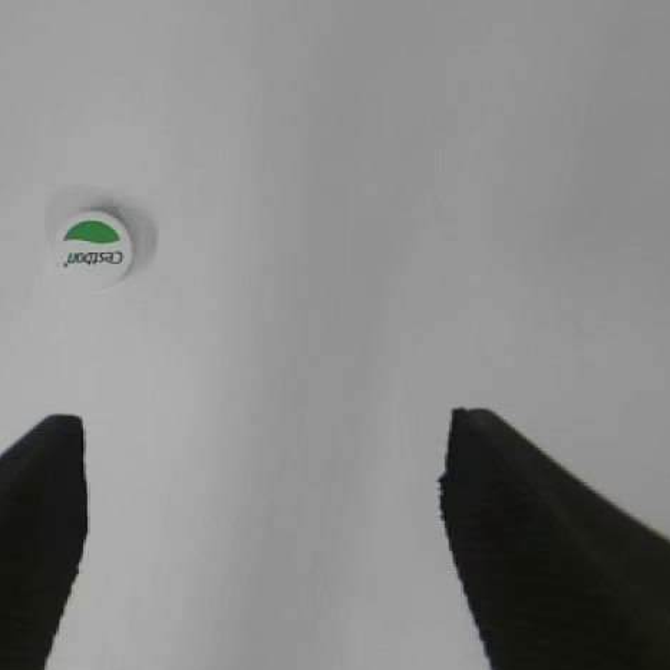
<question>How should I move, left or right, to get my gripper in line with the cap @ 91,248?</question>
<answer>left</answer>
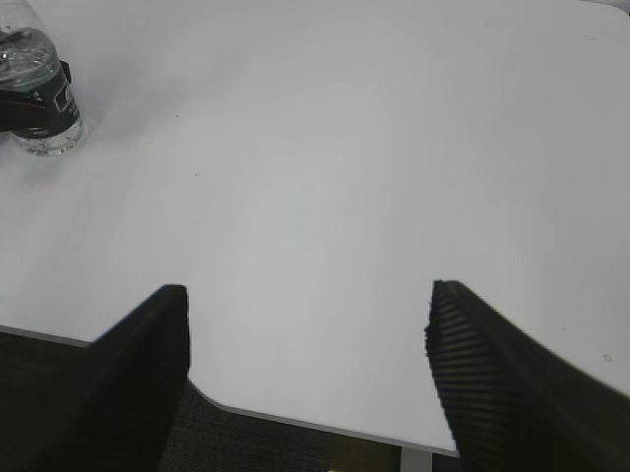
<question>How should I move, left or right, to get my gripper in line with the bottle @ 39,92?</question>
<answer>left</answer>
